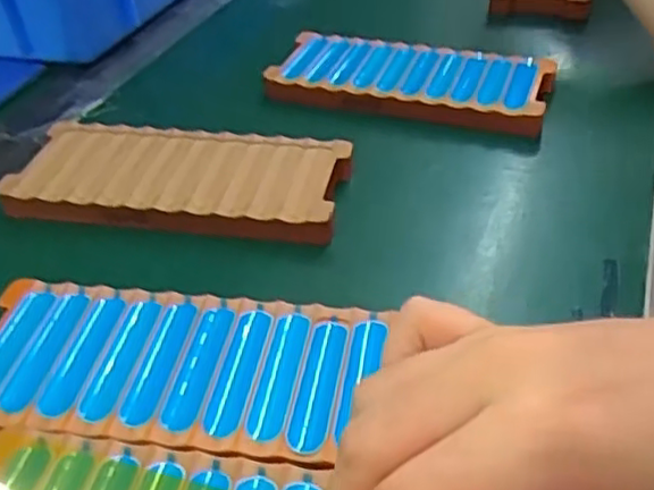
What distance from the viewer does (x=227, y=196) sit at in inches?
14.46

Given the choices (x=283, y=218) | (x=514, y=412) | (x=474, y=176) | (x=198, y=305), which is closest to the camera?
(x=514, y=412)

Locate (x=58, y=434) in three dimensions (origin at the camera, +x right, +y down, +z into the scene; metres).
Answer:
(-0.095, 0.067, 0.264)

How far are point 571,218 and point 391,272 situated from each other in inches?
3.79

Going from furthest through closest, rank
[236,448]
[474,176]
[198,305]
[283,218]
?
1. [474,176]
2. [283,218]
3. [198,305]
4. [236,448]

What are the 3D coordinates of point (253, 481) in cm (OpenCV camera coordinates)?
(-2.4, 7.8, 24.6)

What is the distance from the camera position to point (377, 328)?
0.299 metres

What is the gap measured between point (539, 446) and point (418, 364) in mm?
47

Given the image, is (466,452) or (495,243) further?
(495,243)

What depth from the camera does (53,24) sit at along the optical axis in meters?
0.511

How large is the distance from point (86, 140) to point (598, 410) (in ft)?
1.094

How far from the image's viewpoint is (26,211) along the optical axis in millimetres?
387

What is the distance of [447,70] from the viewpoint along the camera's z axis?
1.602 ft

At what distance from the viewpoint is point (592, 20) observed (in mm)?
573

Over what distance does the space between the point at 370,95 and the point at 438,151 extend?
58 mm

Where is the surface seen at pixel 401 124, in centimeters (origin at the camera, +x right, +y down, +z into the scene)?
(4.5, -7.4, 45.2)

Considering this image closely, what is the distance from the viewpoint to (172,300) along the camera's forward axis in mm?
316

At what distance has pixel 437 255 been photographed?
0.365 m

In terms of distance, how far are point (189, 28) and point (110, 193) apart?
0.247m

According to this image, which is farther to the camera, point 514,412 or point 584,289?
point 584,289

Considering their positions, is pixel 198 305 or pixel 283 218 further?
pixel 283 218

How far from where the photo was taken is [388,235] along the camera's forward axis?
37.7 cm

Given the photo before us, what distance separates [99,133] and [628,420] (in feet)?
1.118
